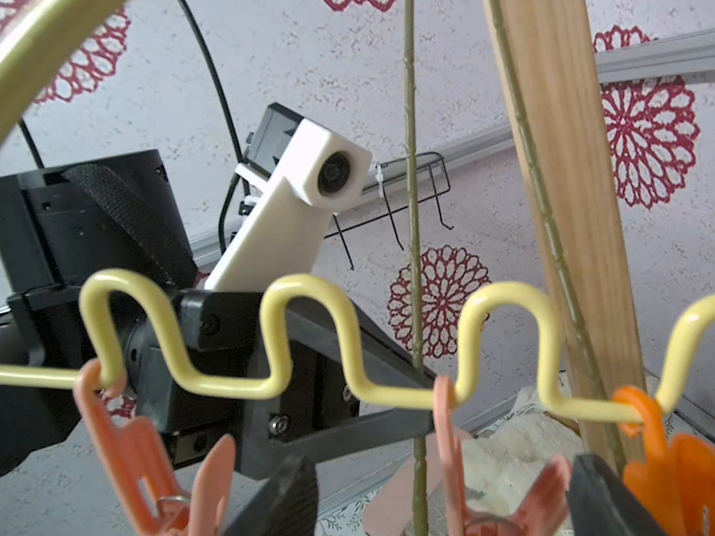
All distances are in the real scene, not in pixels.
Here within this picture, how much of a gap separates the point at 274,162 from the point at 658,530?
6.77 inches

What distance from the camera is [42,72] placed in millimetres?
92

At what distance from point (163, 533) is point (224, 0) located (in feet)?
1.676

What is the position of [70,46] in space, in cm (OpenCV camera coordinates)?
(-5.2, -3.9, 8.9)

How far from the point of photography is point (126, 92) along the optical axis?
1.700ft

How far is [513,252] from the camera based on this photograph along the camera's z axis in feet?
2.088

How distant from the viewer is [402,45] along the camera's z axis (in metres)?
0.533

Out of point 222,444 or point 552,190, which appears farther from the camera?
point 552,190

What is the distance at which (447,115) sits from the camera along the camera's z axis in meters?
0.566

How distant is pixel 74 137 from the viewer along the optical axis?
52.7cm

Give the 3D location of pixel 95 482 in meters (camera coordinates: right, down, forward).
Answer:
(-0.325, 0.255, 0.648)

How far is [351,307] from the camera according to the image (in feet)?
0.411

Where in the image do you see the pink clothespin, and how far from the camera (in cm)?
[487, 531], 11.7 cm

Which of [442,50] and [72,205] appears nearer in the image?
[72,205]

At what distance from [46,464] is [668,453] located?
2.363ft

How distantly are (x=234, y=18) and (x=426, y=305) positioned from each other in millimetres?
422

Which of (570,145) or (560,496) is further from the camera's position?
(570,145)

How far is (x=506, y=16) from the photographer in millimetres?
193
